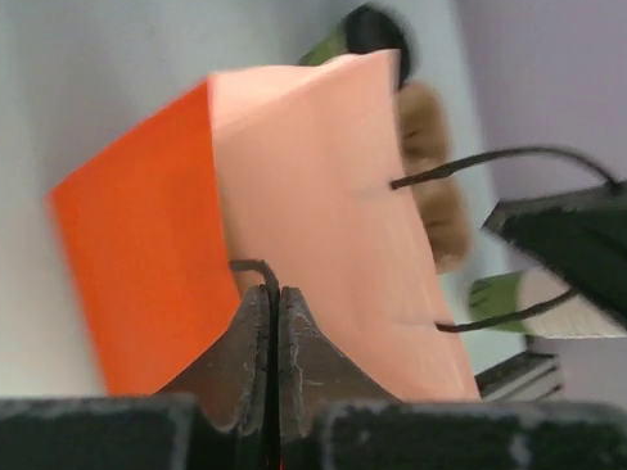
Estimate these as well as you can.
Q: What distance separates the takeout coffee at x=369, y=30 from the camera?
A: 52.7 centimeters
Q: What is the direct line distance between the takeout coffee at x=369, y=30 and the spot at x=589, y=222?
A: 36.0 centimeters
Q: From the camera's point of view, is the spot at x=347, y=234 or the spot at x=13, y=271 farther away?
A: the spot at x=13, y=271
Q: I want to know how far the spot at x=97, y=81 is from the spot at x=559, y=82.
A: 64.8 centimeters
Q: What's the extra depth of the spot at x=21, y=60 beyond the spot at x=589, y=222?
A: 19.8 centimeters
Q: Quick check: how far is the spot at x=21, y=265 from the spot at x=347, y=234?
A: 27.9 centimeters
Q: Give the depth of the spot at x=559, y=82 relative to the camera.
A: 81.1 centimeters
